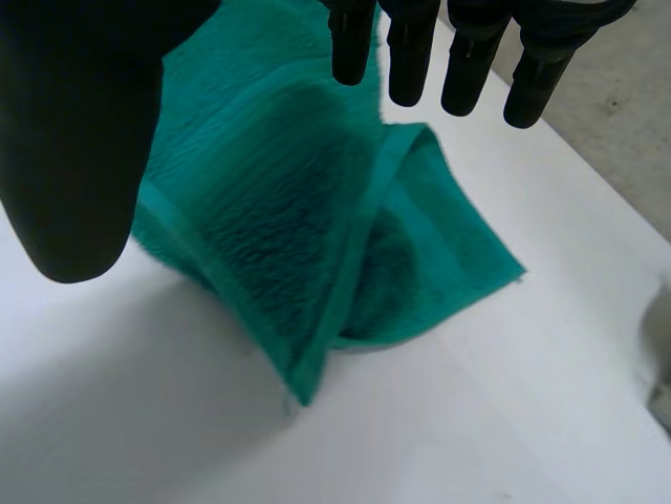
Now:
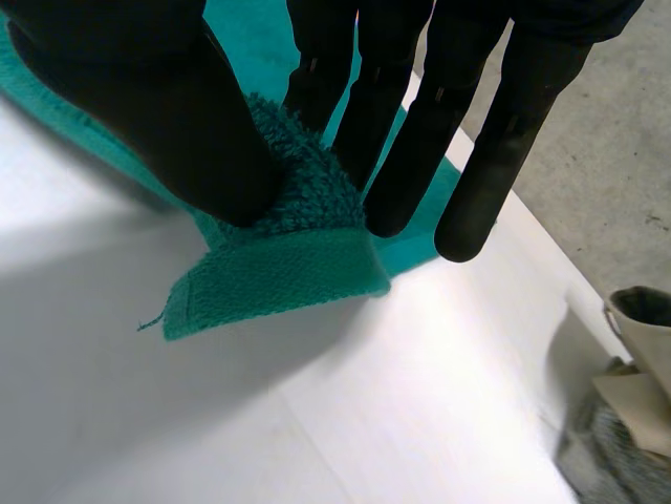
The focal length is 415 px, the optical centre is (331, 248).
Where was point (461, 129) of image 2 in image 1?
[544, 123]
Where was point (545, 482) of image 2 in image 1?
[639, 420]
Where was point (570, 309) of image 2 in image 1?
[663, 285]
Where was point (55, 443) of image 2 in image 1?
[345, 365]
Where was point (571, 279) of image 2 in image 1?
[665, 258]
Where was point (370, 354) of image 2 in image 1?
[495, 322]
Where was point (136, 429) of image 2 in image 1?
[377, 361]
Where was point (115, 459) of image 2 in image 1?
[372, 375]
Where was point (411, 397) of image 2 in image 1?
[527, 352]
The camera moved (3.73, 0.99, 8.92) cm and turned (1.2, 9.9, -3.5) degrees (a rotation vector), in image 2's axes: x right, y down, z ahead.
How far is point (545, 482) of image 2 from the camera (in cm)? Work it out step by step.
In image 1: (639, 420)
Lens distortion: small
Corrected for the turn = (639, 420) rotated by (-1.2, -9.9, 3.5) degrees = (532, 427)
Disparity in y = 427 − 482 = -55 px
Pixels from centre = 427 − 248 = 179 px
Depth = (focal length × move down − pixels from centre × move ahead) / disparity = (415 × 0.99 − 179 × 8.92) / (-55) = (410.85 − 1596.68) / (-55) = -1185.83 / (-55) = 21.6 cm
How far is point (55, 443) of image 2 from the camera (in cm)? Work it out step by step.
In image 1: (345, 365)
Lens distortion: small
Corrected for the turn = (345, 365) rotated by (-1.2, -9.9, 3.5) degrees = (265, 374)
Disparity in x = 265 − 55 = 210 px
Pixels from centre = 265 − 331 = -66 px
Depth = (focal length × move right − pixels from centre × move ahead) / disparity = (415 × 3.73 − (-66) × 8.92) / 210 = (1547.95 − (-588.72)) / 210 = 2136.67 / 210 = 10.2 cm
